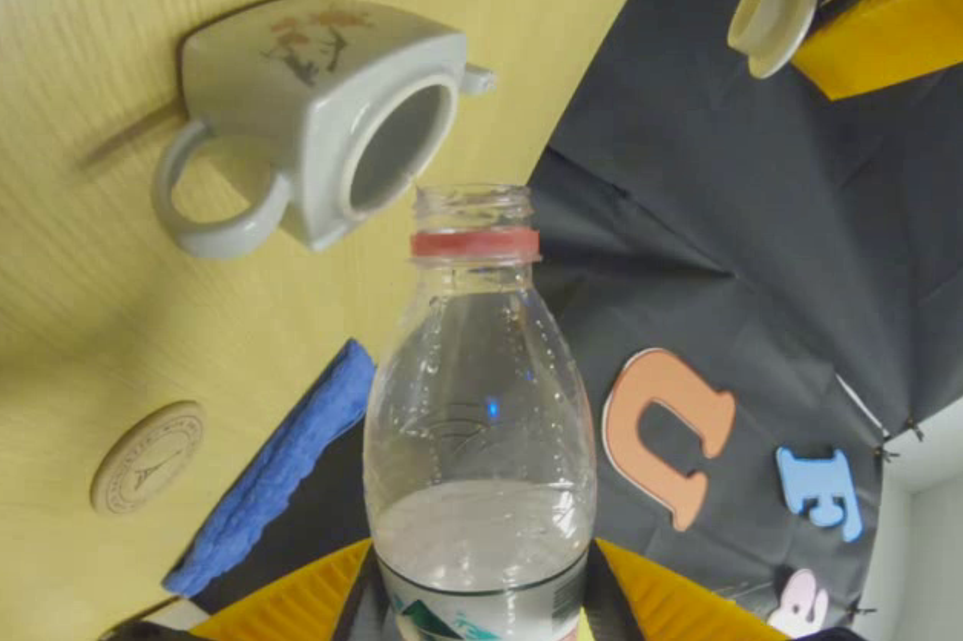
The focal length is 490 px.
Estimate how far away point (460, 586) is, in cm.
10.1
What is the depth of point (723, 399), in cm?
96.4
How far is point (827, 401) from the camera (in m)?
1.182
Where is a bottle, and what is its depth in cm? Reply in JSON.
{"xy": [480, 482], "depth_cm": 10.2}
